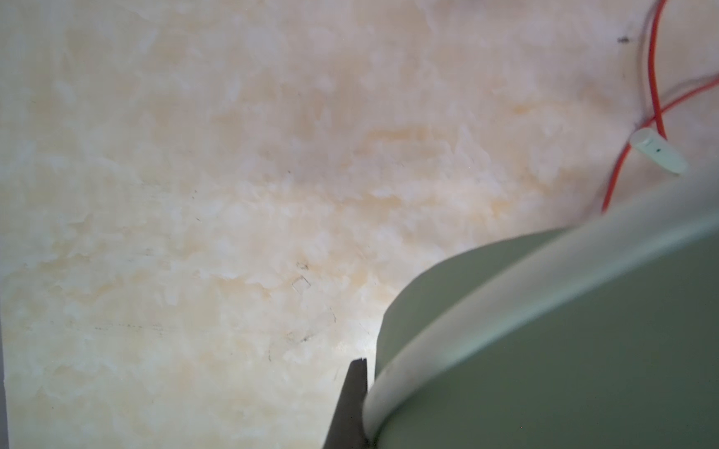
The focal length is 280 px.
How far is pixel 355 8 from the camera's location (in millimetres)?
215

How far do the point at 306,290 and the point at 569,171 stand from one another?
229mm

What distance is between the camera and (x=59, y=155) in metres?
0.26

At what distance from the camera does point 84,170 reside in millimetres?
254

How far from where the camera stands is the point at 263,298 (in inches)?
9.65

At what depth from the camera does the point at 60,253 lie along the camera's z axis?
264 mm

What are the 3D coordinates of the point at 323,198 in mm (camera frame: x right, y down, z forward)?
(-29, -20, 231)

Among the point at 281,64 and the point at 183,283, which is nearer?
the point at 281,64

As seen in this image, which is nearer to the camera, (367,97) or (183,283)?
(367,97)

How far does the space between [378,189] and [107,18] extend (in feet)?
0.87

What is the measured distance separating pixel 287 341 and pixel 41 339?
0.23m

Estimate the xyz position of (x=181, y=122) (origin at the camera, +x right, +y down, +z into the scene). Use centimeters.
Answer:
(-15.0, -8.1, 24.0)

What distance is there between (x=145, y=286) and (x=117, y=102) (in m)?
0.15

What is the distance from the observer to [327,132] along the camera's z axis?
226 mm

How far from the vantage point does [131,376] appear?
267mm

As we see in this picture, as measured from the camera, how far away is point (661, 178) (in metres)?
0.20

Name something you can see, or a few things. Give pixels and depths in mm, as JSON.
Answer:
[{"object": "white inline remote", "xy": [658, 151], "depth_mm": 198}]
